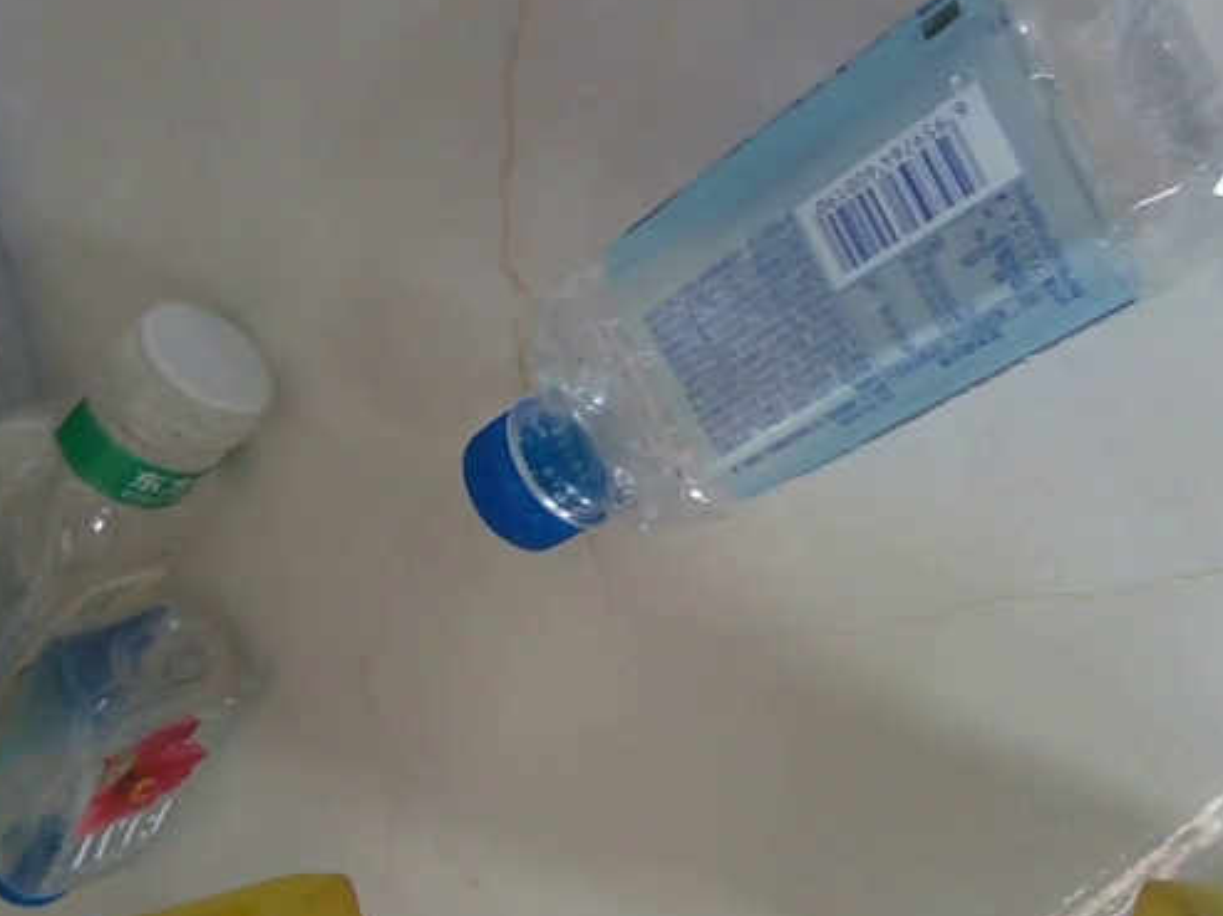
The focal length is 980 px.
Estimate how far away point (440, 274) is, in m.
0.253
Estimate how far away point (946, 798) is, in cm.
23.5
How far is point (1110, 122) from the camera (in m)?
0.136
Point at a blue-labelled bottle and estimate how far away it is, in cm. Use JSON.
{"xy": [1025, 155], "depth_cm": 13.7}
